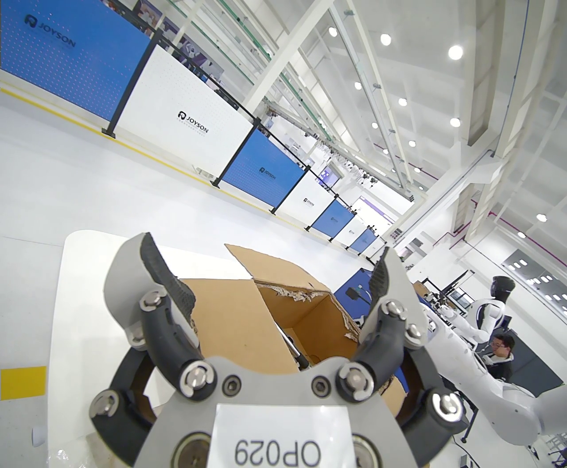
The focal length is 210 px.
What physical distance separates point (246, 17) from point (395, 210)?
834.5 centimetres

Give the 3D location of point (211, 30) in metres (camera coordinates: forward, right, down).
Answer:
(6.903, -2.243, -7.220)

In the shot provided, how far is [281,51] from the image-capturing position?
103.83 inches

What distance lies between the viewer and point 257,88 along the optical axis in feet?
9.188

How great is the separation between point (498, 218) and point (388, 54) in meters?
8.789

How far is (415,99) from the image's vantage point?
6.268 metres

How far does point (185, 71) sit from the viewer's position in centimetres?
213.9

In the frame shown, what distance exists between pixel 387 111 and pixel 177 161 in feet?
22.537

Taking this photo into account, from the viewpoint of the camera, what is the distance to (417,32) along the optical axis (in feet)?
14.118

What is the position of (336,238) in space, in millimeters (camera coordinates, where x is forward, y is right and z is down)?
(6384, 1827, -28)

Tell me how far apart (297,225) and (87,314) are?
15.338ft

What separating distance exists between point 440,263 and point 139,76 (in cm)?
1202.3

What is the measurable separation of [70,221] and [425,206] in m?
8.296

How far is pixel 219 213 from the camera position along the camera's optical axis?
8.373ft

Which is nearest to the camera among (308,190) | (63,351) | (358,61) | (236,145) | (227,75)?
(63,351)

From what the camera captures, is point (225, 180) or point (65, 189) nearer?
point (65, 189)

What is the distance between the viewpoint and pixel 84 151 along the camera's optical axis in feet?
5.433

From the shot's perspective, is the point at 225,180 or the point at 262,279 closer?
the point at 262,279

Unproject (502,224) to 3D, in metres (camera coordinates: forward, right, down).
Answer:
(8.913, 10.294, -0.671)

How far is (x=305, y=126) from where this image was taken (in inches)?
333.70

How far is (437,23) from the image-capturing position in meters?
3.785

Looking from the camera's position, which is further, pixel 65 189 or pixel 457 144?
pixel 457 144

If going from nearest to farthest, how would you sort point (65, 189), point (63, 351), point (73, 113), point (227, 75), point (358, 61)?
point (63, 351)
point (65, 189)
point (73, 113)
point (358, 61)
point (227, 75)
